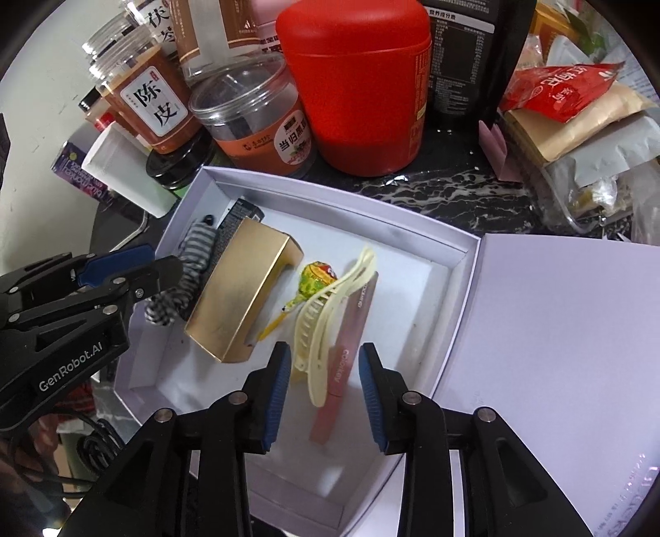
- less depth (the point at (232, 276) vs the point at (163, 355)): the point at (232, 276)
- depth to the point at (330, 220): 19.2 centimeters
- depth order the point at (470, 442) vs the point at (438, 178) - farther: the point at (438, 178)
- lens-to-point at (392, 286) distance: 18.3 centimeters
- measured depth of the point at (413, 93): 12.6 centimeters
